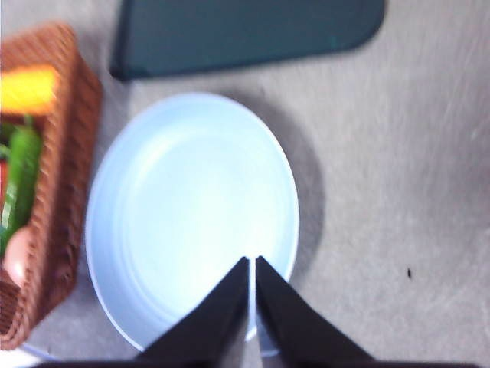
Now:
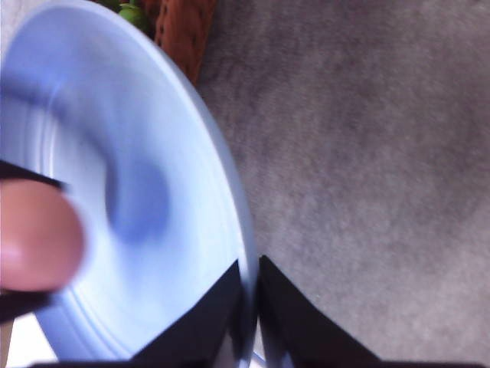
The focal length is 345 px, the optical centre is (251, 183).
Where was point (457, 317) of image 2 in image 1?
hidden
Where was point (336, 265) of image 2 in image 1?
hidden
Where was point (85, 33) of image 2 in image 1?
out of view
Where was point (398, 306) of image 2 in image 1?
hidden
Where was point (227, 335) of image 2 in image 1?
on the gripper
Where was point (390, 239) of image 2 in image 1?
hidden
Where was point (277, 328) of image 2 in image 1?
on the gripper
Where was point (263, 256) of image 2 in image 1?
on the gripper
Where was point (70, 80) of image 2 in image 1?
out of view
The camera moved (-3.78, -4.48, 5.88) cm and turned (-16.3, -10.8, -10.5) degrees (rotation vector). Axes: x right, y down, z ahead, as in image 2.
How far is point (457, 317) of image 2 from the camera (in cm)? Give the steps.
Match in image 1: hidden, so can't triangulate
Depth by eye ≈ 17.9 cm
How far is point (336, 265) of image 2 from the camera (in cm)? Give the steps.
Match in image 1: hidden, so can't triangulate
Depth by eye ≈ 22.0 cm
